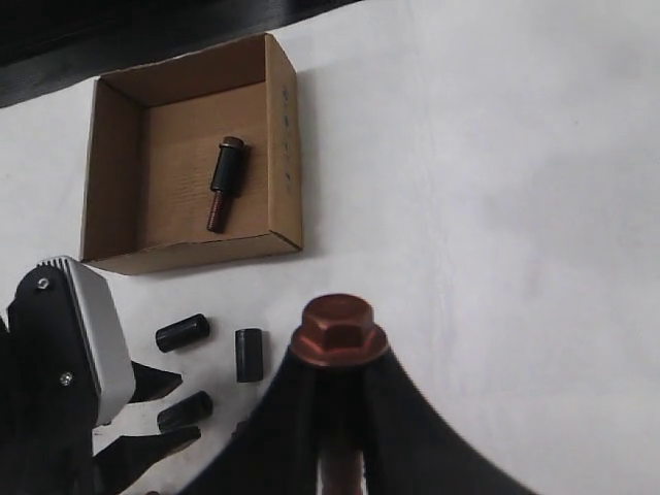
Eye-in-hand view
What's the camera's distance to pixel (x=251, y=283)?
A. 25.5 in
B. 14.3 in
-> B
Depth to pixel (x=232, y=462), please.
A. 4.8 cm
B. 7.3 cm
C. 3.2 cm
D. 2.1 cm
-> B
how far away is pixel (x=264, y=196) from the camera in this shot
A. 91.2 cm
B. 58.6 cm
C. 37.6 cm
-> C
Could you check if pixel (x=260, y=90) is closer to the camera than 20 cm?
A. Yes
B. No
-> B
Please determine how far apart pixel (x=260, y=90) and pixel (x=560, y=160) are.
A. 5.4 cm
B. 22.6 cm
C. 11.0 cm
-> B
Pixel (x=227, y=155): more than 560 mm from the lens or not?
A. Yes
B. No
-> B
